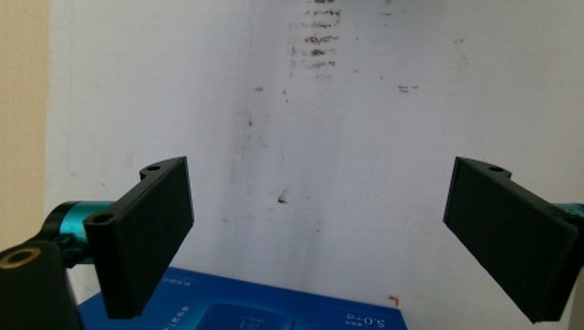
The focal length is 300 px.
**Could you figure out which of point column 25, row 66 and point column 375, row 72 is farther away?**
point column 25, row 66

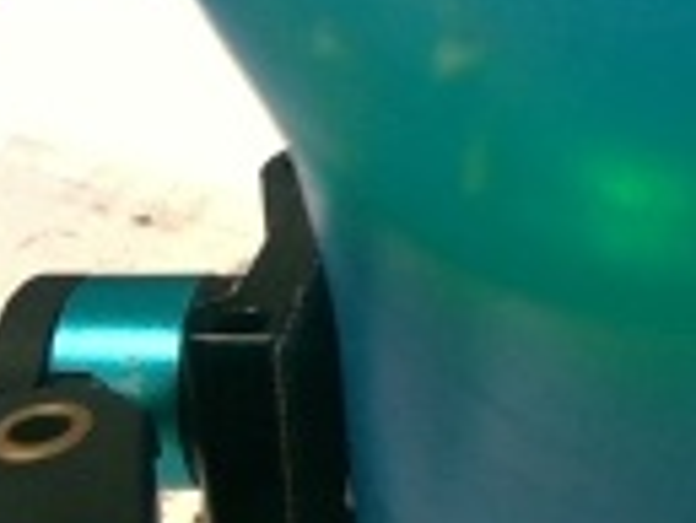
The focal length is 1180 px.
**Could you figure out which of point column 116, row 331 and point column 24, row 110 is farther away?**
point column 24, row 110

